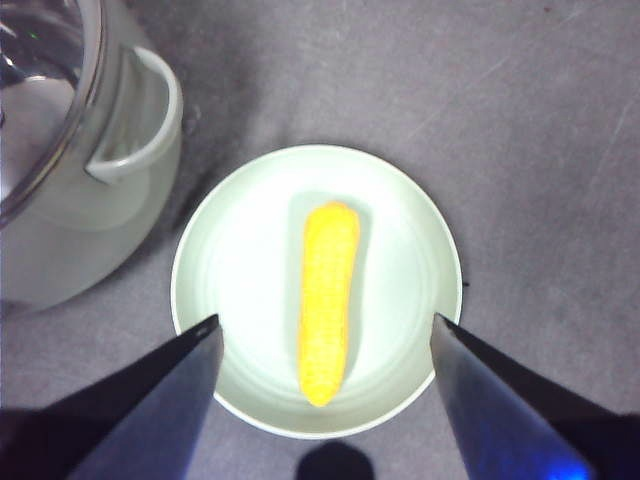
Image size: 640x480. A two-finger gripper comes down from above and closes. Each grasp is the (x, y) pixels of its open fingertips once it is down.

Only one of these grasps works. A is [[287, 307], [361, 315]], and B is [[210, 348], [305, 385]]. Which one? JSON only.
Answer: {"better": "A", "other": "finger_hits_object"}

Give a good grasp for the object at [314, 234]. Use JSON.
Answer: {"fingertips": [[287, 301], [363, 304]]}

